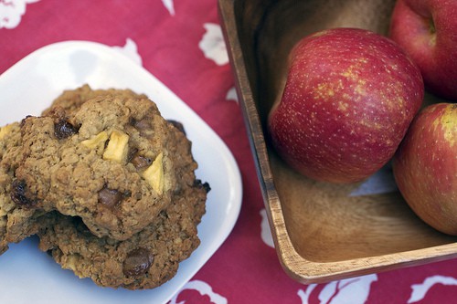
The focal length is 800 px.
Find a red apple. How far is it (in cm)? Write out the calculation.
Location: (345, 105)
Edge pixels: (299, 171), (388, 39)
Span in pixels = sqrt((388 - 299)**2 + (171 - 39)**2) = 159 px
Physical span ~ 7.5 cm
Distance = focal length * physical span / span in pixels = 800 * 7.5 / 159 = 37.7 cm
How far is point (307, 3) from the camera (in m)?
0.428
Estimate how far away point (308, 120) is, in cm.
37.6
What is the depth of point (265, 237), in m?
0.427
